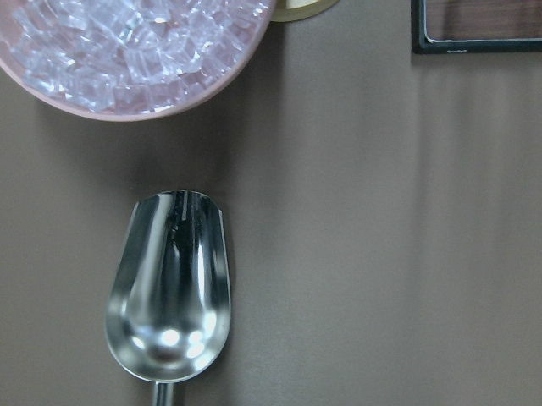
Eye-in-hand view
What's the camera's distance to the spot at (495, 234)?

approximately 340 mm

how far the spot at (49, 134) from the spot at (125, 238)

approximately 116 mm

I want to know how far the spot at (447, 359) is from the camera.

approximately 346 mm

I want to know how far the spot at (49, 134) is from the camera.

approximately 339 mm

